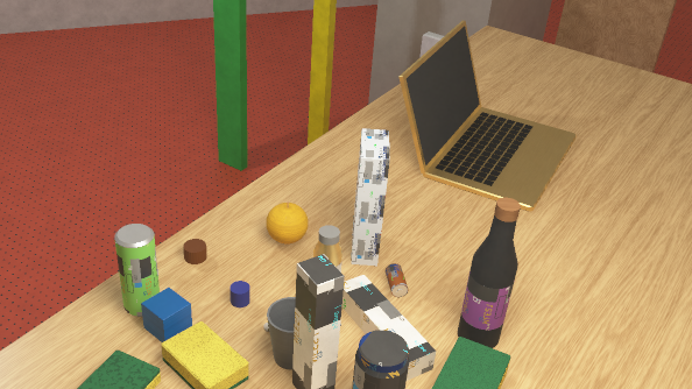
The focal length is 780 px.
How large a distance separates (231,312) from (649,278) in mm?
665

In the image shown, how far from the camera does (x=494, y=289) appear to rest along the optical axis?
1.034 m

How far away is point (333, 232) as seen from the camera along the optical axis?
1.100 meters

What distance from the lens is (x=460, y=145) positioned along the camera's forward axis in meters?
1.544

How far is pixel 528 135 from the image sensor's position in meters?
1.594

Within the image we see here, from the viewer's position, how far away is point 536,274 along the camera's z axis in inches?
49.12

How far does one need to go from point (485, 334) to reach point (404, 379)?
18.7cm

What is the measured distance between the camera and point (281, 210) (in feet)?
4.064

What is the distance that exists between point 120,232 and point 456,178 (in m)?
0.650

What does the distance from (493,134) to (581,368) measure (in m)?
0.621

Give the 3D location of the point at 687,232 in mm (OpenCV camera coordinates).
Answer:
(592, 66, 1371)

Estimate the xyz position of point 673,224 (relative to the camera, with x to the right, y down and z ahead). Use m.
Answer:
(0.575, 0.053, 1.389)

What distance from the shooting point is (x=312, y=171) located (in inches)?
57.19

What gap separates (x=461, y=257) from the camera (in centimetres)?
126.9

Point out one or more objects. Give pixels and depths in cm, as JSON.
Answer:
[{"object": "box", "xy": [317, 329], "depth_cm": 91.6}, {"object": "jar", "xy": [380, 377], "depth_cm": 91.9}]
